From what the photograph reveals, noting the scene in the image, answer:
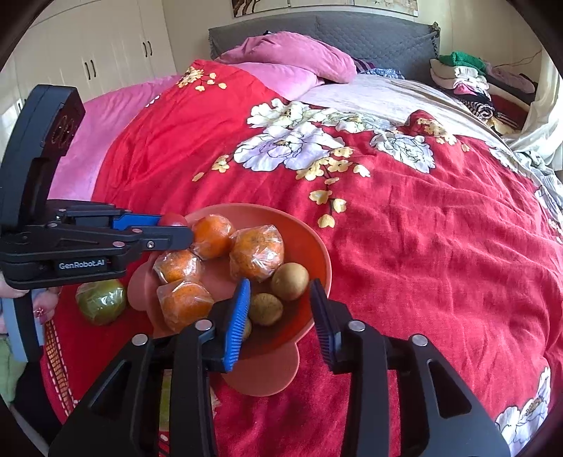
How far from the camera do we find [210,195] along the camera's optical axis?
0.763ft

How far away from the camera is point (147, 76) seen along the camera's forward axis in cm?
160.1

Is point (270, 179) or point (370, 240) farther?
point (270, 179)

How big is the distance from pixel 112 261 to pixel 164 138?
1.000 ft

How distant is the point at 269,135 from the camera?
13.00 inches

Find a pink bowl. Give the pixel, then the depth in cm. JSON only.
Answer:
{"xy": [317, 246], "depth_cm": 15.2}

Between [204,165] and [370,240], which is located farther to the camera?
[204,165]

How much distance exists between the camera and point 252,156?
0.279m

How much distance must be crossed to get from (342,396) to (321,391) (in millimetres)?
13

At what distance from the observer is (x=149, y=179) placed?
0.297 m

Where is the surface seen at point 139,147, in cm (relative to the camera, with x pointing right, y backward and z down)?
(-22.9, -28.2, -13.8)

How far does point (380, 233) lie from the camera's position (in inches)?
6.57

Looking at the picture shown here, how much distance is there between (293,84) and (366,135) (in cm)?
37.7

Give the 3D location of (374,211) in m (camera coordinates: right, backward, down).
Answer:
(0.087, -0.183, -0.018)

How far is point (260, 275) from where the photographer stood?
147 mm

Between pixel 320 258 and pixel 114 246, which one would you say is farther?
pixel 320 258

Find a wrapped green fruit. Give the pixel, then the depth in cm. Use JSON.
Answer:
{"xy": [100, 306], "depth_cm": 13.1}

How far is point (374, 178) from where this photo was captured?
0.210 metres

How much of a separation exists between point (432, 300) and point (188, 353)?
0.156m
